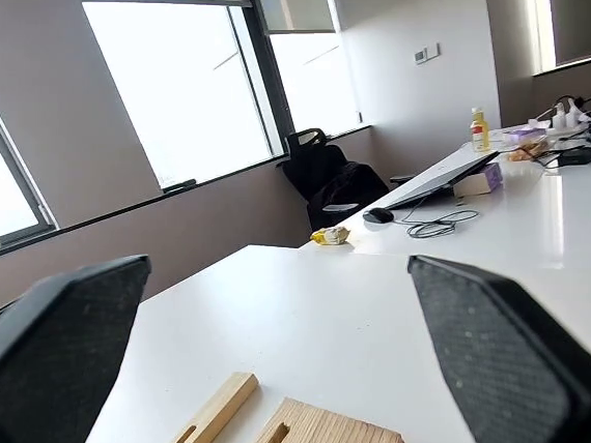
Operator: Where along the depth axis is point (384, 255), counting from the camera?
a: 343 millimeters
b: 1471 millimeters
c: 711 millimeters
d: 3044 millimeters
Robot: c
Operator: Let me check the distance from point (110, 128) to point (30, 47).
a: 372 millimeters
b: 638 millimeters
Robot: a
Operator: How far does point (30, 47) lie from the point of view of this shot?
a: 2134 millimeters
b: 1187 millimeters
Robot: b
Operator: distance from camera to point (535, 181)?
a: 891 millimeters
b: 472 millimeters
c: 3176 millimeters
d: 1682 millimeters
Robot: a
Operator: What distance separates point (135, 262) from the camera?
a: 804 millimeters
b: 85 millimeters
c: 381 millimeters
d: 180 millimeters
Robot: b
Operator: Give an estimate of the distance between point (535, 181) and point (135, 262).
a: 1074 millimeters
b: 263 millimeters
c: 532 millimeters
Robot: a
